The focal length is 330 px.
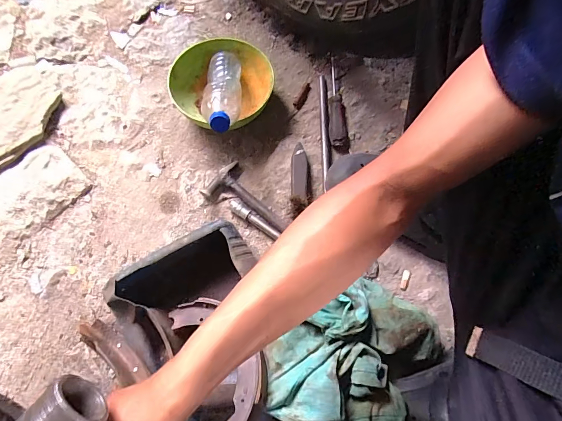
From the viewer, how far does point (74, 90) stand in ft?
2.167

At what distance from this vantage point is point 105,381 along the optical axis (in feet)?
1.758

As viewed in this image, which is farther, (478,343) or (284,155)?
(284,155)

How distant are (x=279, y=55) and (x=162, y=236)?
441mm

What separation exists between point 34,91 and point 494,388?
84.5 centimetres

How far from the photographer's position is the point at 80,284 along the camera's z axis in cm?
57.1

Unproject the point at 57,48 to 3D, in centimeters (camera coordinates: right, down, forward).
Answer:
(-46.5, -33.9, 66.4)

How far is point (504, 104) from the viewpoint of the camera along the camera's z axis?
217mm

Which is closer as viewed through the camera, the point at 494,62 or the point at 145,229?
the point at 494,62

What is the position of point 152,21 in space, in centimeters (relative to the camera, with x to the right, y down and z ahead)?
(-27.7, -40.6, 69.7)

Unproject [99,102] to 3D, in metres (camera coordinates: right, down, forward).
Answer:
(-0.369, -0.219, 0.653)

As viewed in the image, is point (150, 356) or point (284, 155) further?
point (284, 155)

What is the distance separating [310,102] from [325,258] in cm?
49.2

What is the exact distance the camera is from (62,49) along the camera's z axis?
0.666 metres

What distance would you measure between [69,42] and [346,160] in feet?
2.037

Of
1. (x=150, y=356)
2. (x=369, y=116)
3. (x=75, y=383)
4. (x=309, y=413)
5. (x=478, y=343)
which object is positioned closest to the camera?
(x=75, y=383)

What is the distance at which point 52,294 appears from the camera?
1.843ft

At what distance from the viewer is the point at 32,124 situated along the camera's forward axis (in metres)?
0.606

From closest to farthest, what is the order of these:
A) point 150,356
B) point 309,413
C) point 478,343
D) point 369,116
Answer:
point 478,343
point 309,413
point 150,356
point 369,116

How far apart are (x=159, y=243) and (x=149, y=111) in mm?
272

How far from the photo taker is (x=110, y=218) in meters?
0.609

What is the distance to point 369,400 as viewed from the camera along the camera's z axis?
47.8 cm

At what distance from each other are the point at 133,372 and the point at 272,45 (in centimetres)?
65.5
